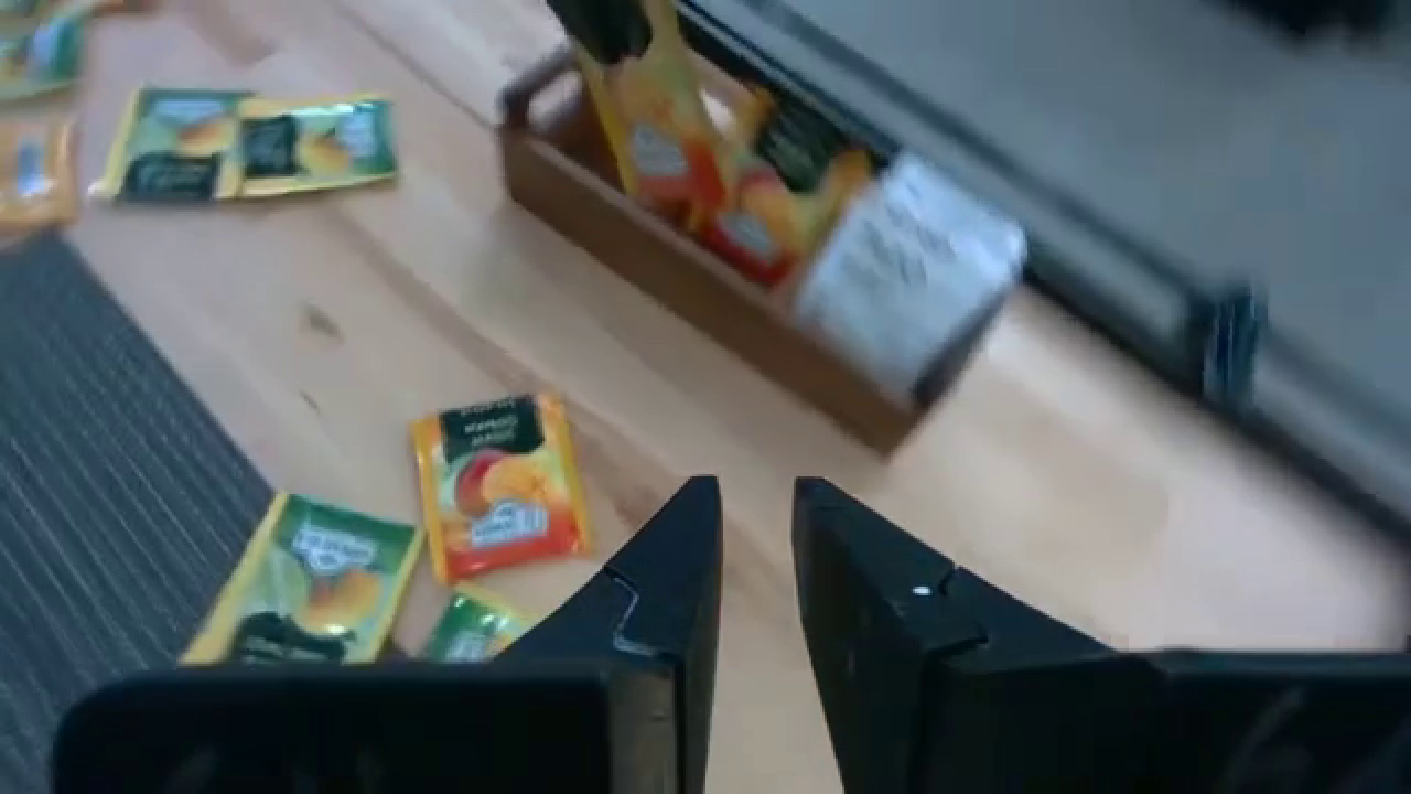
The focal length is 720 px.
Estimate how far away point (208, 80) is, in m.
0.391
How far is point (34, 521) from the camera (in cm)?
28.1
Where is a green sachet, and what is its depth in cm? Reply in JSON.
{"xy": [305, 605], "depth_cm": 27.7}
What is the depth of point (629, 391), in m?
0.342
